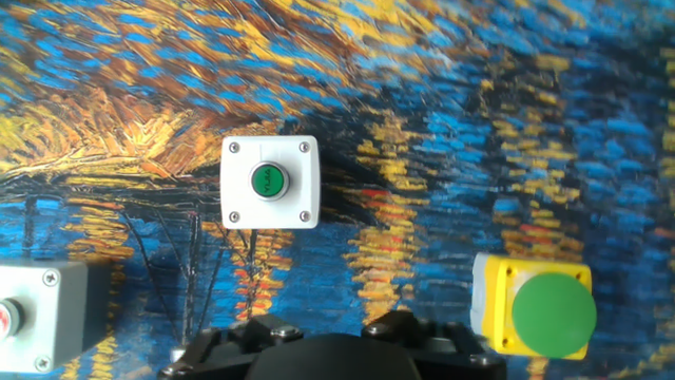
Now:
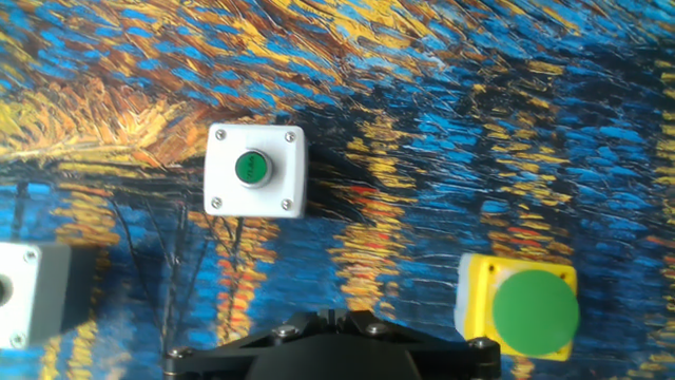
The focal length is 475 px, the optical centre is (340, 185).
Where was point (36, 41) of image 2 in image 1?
[33, 51]
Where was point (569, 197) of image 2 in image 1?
[578, 193]
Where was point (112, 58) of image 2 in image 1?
[113, 67]
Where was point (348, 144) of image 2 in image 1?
[358, 147]
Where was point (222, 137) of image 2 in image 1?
[235, 150]
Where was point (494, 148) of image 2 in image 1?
[503, 145]
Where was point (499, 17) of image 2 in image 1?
[504, 10]
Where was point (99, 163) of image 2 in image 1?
[108, 175]
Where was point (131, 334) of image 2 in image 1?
[150, 347]
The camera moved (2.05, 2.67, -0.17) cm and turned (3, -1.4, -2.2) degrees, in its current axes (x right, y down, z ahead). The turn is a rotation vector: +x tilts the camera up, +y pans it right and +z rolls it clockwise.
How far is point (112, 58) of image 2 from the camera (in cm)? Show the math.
In image 1: (113, 67)
Lens distortion: small
With the camera's turn undone = (113, 67) rotated by (-3, 1.4, 2.2) degrees = (134, 86)
Shift in y = 86 − 58 = 28 px
Pixels from centre = 86 − 185 = -99 px
Depth = (focal length × move down − pixels from centre × move ahead) ÷ shift = (475 × 2.67 − (-99) × (-0.17)) ÷ 28 = (1268.25 − 16.83) ÷ 28 = 1251.42 ÷ 28 = 44.7 cm
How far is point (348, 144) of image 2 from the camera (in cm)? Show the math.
In image 1: (358, 147)
Lens distortion: small
With the camera's turn undone = (358, 147) rotated by (-3, 1.4, 2.2) degrees = (371, 173)
Shift in y = 173 − 144 = 29 px
Pixels from centre = 173 − 185 = -12 px
Depth = (focal length × move down − pixels from centre × move ahead) ÷ shift = (475 × 2.67 − (-12) × (-0.17)) ÷ 29 = (1268.25 − 2.04) ÷ 29 = 1266.21 ÷ 29 = 43.7 cm
